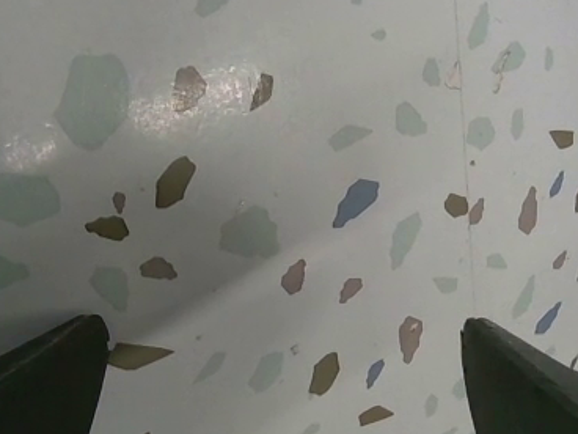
- Which sits further from the lens, point (x=62, y=423) or point (x=498, y=227)?
(A) point (x=498, y=227) (B) point (x=62, y=423)
- A
- Give the depth of point (x=299, y=5) relative to the camera.
(A) 15.6 centimeters (B) 10.1 centimeters
- A
- Estimate the distance between the camera and point (x=322, y=258).
(A) 18.9 centimeters (B) 11.0 centimeters (C) 32.3 centimeters (D) 55.5 centimeters
- A
- If I'm looking through this camera, how far away is point (x=351, y=205)?
(A) 18.8 centimeters (B) 36.3 centimeters
- A
- Looking at this photo, what's the depth of point (x=113, y=392)?
(A) 51.7 centimeters (B) 16.2 centimeters (C) 28.9 centimeters
- B
- Depth to point (x=244, y=189), please.
(A) 16.5 centimeters (B) 8.7 centimeters
- A
- dist point (x=113, y=392) to point (x=322, y=258)?
(A) 28.9 centimeters (B) 14.3 centimeters (C) 3.5 centimeters (D) 7.1 centimeters
- D
